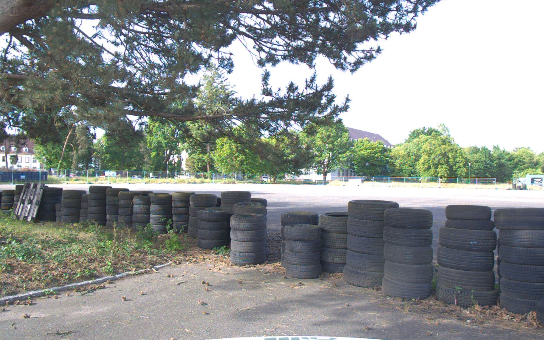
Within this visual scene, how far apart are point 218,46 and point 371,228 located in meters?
3.75

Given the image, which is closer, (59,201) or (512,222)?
(512,222)

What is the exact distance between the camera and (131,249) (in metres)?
7.98

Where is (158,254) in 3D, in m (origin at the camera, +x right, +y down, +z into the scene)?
(-2.10, 1.47, 8.16)

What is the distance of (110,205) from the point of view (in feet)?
41.7

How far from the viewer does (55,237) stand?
9674 millimetres

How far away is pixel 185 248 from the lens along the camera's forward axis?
913 cm

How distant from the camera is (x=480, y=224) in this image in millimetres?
5521

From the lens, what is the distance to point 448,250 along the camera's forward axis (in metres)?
5.75

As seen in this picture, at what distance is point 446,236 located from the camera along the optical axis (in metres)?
5.83

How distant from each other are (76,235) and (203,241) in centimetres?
292

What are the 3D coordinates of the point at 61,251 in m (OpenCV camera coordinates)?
(-3.41, 1.28, 7.25)

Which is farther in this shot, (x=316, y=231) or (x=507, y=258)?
(x=316, y=231)

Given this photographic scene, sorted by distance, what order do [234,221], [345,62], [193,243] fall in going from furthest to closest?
[193,243]
[345,62]
[234,221]

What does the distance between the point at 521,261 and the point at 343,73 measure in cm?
532

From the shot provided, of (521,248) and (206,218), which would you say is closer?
(521,248)

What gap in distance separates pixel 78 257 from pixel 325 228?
3856 mm

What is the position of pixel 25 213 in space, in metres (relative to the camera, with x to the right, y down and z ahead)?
(-7.79, 1.38, 14.20)

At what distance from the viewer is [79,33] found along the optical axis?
4.74 metres

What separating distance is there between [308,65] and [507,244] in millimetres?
5097

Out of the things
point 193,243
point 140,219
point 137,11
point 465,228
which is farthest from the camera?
point 140,219

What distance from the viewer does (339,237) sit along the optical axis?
7.09m

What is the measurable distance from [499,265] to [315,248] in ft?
8.33
